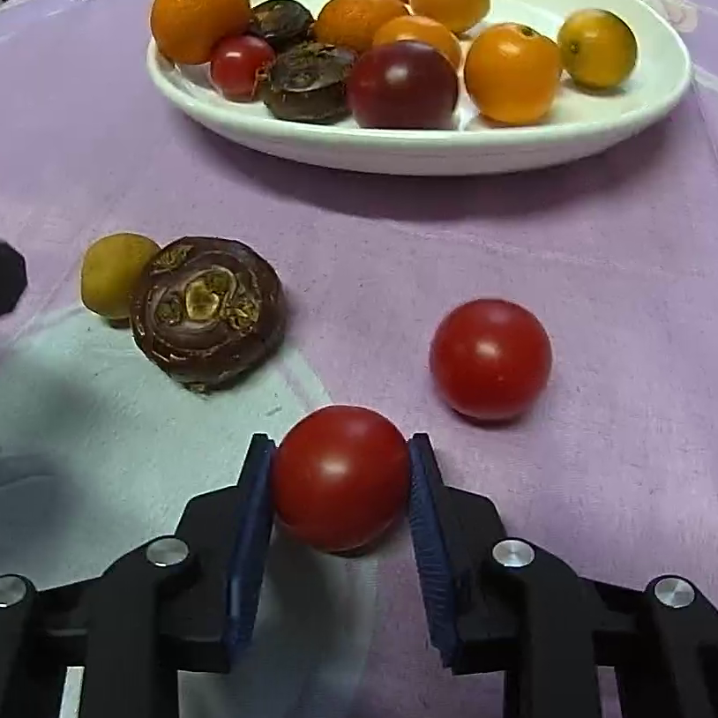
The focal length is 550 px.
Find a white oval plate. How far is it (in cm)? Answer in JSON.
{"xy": [630, 122], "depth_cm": 14.8}
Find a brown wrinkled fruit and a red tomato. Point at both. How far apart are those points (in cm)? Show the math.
Brown wrinkled fruit: at (206, 310), depth: about 13.8 cm
Red tomato: at (491, 361), depth: about 11.6 cm
Difference across the image: about 6.9 cm
Depth difference = 13.8 - 11.6 = 2.2 cm
Distance = sqrt(difference across the image^2 + depth difference^2) = sqrt(6.9^2 + 2.2^2) = 7.2 cm
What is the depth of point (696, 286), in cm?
14.9
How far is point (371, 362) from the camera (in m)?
0.146
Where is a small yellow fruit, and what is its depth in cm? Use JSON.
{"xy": [118, 277], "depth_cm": 14.9}
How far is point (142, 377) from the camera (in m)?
0.151
